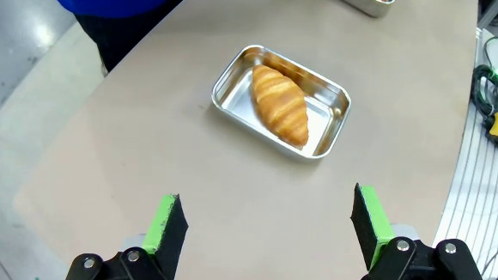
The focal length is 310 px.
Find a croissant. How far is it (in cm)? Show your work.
Location: (280, 104)
Edges: (256, 108), (305, 103)
Apparent size = sqrt((305 - 256)^2 + (108 - 103)^2) = 49 px
Actual size ≈ 7.3 cm
Distance = focal length * actual size / apparent size = 310 * 7.3 / 49 = 46.2 cm
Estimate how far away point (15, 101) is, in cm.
136.5
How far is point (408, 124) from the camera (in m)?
0.509
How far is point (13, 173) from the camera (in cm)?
119.0
